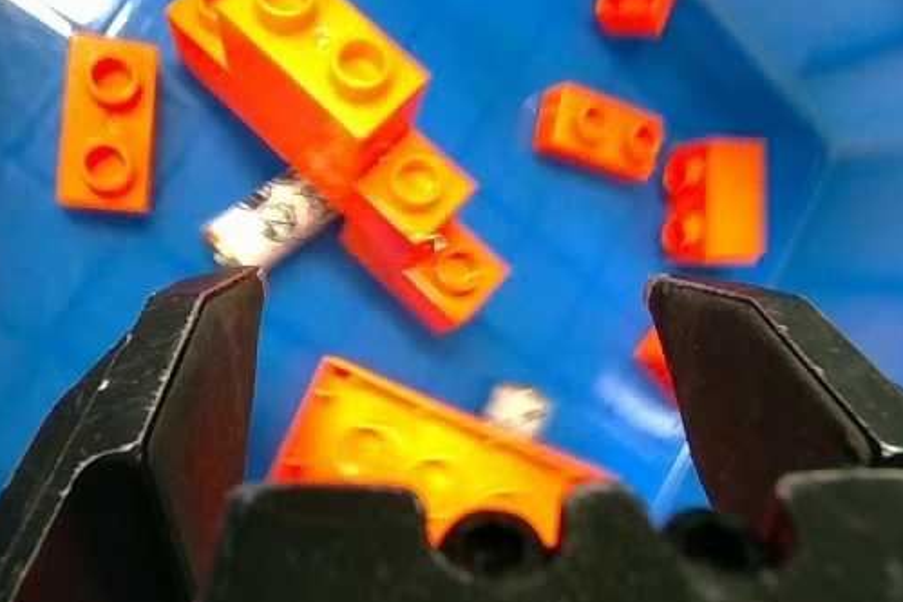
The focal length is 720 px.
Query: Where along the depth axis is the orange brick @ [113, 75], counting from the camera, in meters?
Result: 0.138 meters
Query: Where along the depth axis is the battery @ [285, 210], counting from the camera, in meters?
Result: 0.149 meters
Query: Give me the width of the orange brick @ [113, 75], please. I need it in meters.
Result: 0.016 meters
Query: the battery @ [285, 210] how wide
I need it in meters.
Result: 0.014 meters
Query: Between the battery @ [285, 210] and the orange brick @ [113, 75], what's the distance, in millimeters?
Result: 42 millimeters
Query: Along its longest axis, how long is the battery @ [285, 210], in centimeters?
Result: 2.5 centimeters
